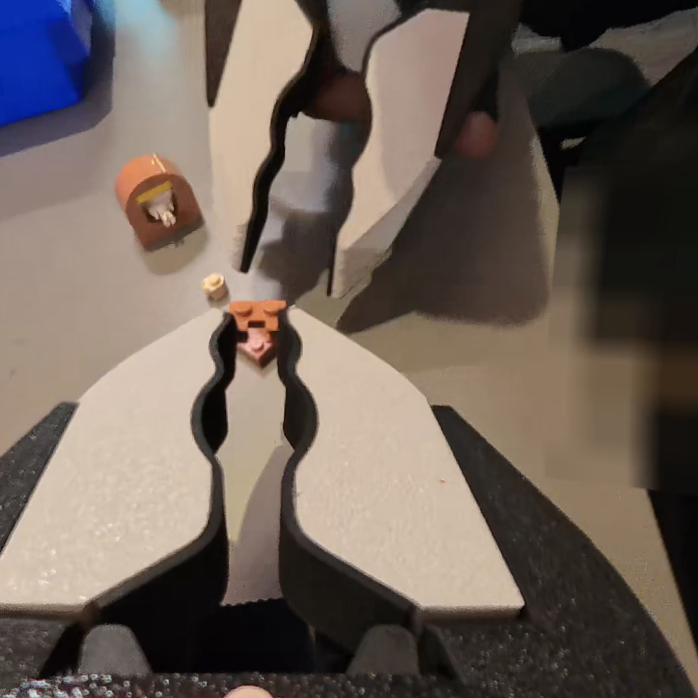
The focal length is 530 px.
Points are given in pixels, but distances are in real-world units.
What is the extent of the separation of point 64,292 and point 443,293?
0.543 ft

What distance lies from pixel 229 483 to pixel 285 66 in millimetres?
138

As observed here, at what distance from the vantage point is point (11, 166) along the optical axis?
0.282 m

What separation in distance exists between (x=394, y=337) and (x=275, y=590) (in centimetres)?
9.7

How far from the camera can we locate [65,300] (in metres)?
0.222

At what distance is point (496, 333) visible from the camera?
0.200 meters

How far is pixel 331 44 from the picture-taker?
0.651 ft

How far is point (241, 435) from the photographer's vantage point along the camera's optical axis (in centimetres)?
18.2

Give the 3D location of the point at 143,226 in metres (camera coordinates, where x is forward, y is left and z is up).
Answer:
(0.228, 0.094, 0.056)

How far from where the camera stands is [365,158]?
17.4 cm

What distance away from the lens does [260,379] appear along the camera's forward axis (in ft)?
0.636

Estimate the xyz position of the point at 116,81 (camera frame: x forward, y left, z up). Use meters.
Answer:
(0.319, 0.149, 0.171)

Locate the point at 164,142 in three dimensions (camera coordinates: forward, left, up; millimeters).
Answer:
(280, 103, 114)

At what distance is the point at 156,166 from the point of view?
217 mm

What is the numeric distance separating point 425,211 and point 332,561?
0.192m

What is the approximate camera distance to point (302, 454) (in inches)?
3.31
